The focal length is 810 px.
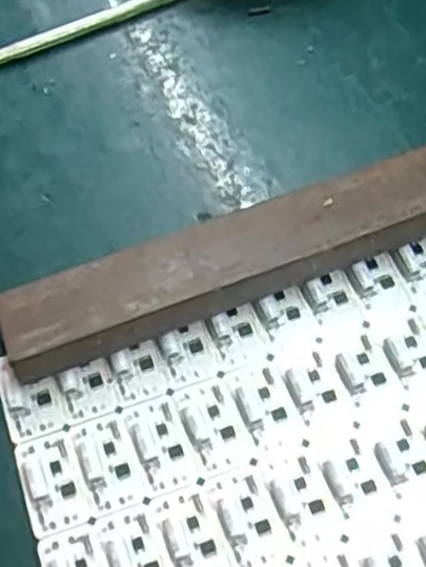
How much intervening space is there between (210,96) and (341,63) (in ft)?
0.203

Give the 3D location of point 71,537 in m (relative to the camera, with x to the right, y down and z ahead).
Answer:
(-0.049, 0.087, 0.279)

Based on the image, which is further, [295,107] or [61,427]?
[295,107]

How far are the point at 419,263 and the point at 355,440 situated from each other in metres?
0.077

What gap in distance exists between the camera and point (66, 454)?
0.957ft

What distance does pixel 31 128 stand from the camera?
1.168 ft

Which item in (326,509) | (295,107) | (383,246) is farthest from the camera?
(295,107)

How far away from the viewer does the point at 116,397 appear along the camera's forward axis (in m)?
0.300

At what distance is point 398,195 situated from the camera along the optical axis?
31.0cm

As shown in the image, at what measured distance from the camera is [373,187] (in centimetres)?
31.6

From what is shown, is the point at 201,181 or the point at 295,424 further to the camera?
the point at 201,181

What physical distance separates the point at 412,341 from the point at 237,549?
3.98 inches

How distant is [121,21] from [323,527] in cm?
24.5

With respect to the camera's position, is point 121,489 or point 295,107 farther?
point 295,107

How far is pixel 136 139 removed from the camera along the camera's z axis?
1.154ft

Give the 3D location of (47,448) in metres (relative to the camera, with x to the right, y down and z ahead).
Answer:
(-0.059, 0.060, 0.292)

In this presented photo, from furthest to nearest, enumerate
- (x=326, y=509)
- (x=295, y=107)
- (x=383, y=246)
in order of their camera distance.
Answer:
(x=295, y=107)
(x=383, y=246)
(x=326, y=509)

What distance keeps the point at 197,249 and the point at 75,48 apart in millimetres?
133

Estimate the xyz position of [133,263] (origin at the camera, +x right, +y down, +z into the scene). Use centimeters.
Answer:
(-3.0, -0.8, 30.5)

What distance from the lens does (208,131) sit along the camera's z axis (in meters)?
0.352

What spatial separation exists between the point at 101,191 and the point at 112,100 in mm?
49

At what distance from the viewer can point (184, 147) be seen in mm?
349

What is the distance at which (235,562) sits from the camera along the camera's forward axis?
0.273m
